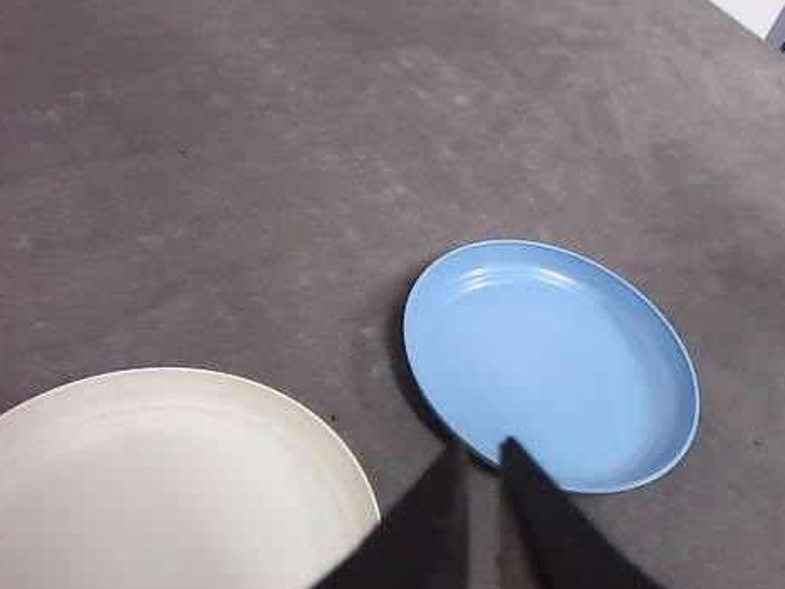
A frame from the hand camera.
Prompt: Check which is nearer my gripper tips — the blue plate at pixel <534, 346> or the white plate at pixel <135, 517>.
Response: The white plate.

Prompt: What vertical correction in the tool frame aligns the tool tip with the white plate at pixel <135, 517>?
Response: Down by 16.1 cm.

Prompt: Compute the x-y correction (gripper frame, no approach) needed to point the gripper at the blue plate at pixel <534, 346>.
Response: Right by 3.2 cm and down by 15.1 cm.

